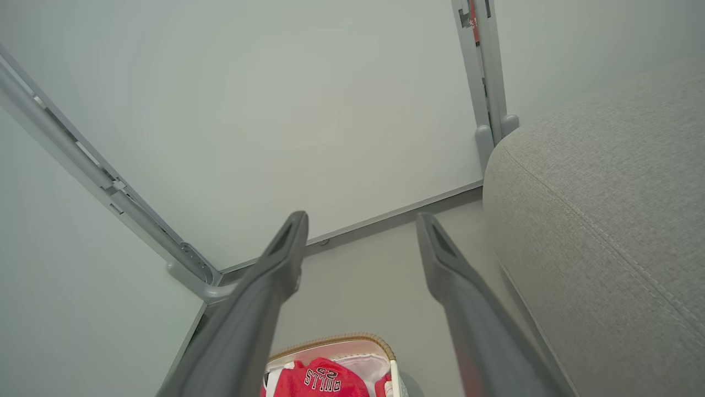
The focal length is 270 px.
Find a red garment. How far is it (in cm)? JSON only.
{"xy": [324, 379], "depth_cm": 45.8}
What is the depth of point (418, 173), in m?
0.786
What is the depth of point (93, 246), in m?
0.642
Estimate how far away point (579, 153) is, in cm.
31.1
